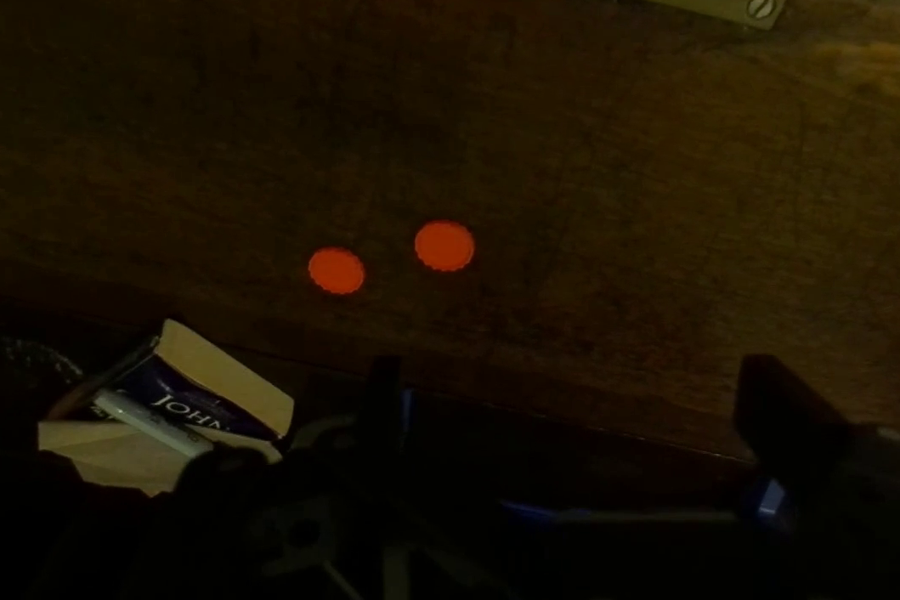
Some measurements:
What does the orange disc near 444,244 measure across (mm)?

approx. 32 millimetres

